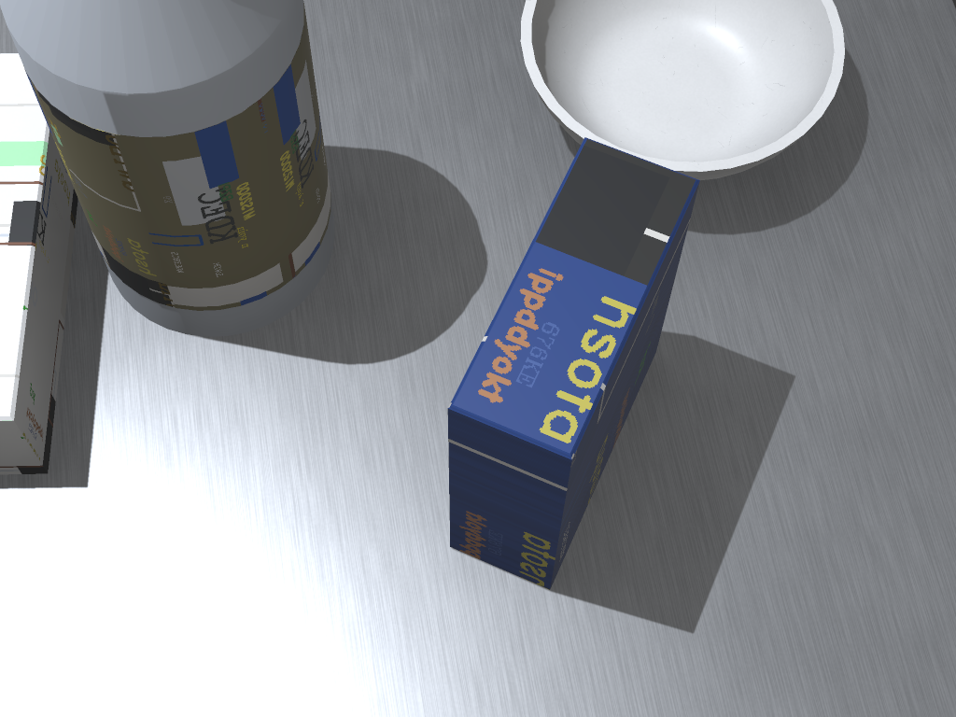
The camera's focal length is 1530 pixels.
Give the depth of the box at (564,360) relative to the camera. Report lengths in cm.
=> The camera is 31.4 cm from the box at (564,360).
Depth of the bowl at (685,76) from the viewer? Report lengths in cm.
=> 44.7 cm, roughly.
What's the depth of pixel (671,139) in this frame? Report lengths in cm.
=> 43.7 cm from the camera.
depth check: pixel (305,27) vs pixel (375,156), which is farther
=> Probably pixel (375,156).
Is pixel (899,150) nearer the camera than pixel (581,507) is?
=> no
